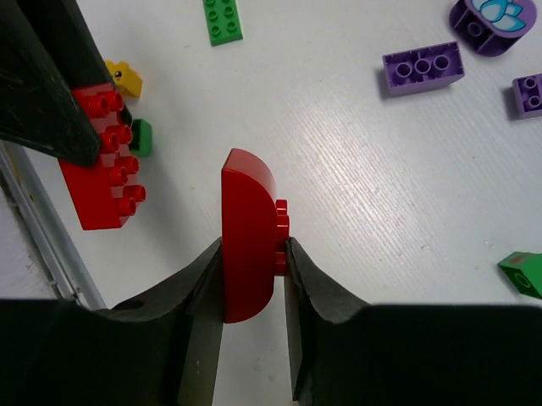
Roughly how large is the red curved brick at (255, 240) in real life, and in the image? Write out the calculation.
Physical size ≈ 6.3 cm
Edge pixels: (254, 154), (257, 313)
Size in pixels = sqrt((257 - 254)^2 + (313 - 154)^2) = 159 px
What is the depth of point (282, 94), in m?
0.318
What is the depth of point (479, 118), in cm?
29.5
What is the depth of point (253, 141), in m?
0.318
